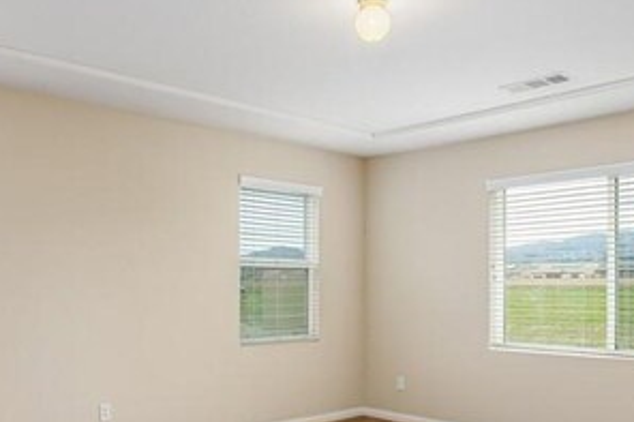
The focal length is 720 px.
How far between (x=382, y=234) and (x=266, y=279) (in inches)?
50.8

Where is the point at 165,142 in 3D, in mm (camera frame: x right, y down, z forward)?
(-1132, -496, 5441)

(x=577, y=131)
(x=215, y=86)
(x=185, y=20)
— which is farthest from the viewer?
(x=577, y=131)

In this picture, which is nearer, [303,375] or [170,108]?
[170,108]

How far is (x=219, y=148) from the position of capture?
580 cm

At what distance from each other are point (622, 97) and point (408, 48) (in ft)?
5.69

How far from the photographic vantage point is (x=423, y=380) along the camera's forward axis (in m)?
6.31

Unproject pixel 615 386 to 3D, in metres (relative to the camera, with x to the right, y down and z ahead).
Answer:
(2.13, 1.27, 5.13)

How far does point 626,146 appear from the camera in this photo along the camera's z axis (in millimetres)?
5272

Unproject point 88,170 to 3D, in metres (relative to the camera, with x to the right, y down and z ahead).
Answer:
(-1.57, -0.27, 4.95)

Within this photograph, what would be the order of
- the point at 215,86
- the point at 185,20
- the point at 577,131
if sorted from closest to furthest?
the point at 185,20
the point at 215,86
the point at 577,131

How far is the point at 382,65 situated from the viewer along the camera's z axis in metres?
4.36

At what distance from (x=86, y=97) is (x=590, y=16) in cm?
307

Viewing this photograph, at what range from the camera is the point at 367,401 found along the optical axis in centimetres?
678

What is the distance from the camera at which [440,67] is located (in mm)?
4373

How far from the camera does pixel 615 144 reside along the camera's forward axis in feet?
17.5

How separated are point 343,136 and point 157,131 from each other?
61.7 inches

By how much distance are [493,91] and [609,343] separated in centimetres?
205

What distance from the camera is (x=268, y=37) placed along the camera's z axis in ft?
12.7

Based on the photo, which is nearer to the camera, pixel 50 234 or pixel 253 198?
pixel 50 234

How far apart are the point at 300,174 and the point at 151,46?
262 centimetres

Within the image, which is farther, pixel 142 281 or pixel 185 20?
pixel 142 281

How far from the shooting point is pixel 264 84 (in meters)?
4.68
